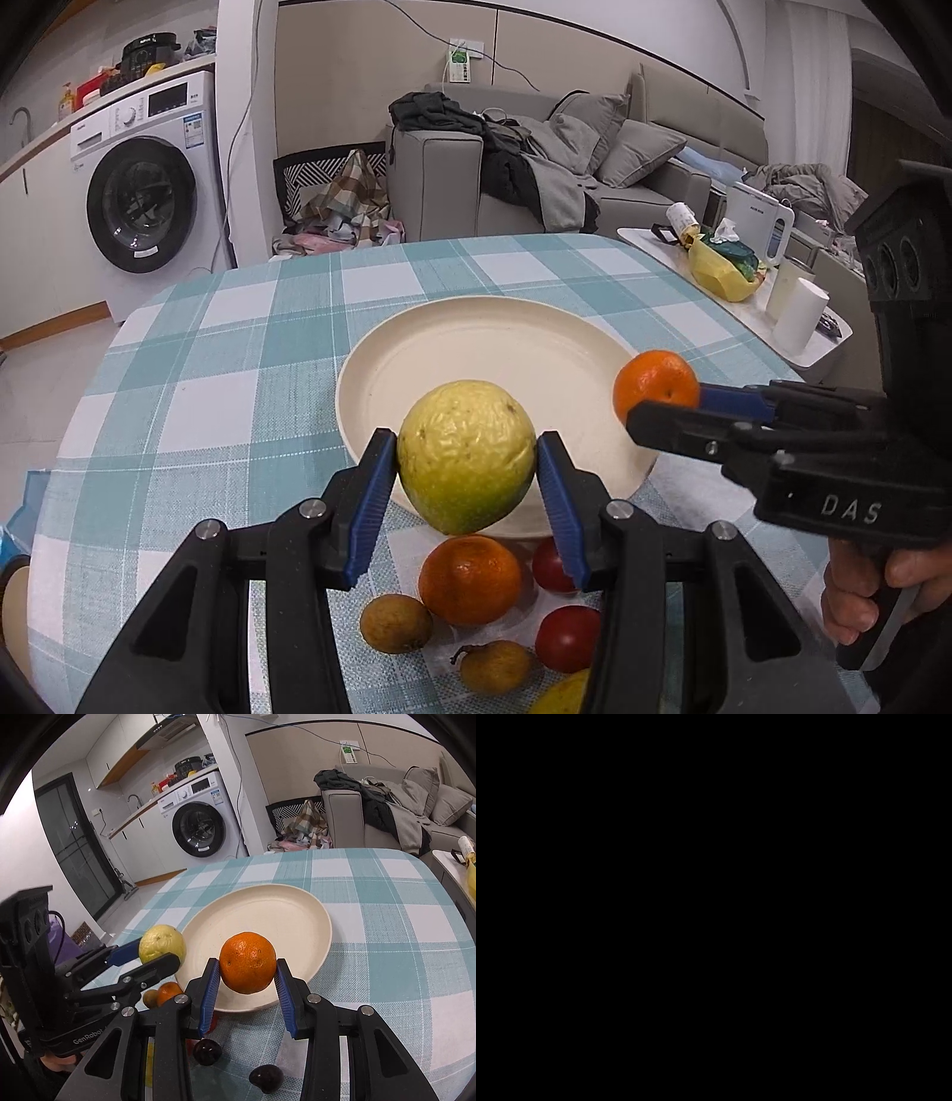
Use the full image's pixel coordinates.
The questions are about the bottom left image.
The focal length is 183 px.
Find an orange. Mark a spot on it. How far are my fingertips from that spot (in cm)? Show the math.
Where the fingertips would meet: at (247, 970), depth ≈ 12.9 cm
Orange: at (248, 962), depth ≈ 10.4 cm
Ahead = object depth - fingertip depth = 10.4 - 12.9 = -2.5 cm
Right of the fingertips ≈ 0.0 cm
Down from the fingertips ≈ -1.2 cm
Straight-line distance = √(ahead² + right² + down²) = √((-2.5)² + 0.0² + (-1.2)²) = 2.8 cm
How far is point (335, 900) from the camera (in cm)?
24.2
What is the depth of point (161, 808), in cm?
118.5
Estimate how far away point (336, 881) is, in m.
0.274
